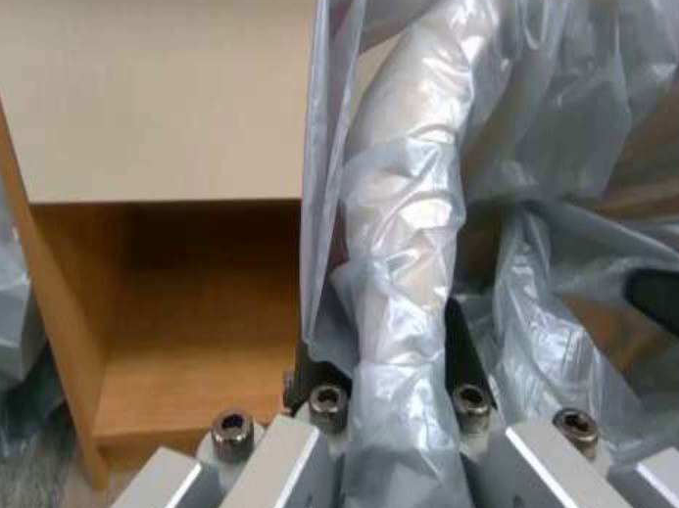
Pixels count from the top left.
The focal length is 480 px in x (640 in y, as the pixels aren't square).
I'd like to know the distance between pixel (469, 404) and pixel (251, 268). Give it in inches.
Approximately 21.1 in

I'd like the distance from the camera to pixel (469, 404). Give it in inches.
Approximately 4.1 in

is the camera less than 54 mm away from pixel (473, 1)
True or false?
False

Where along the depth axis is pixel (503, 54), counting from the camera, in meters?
Approximately 0.135 m

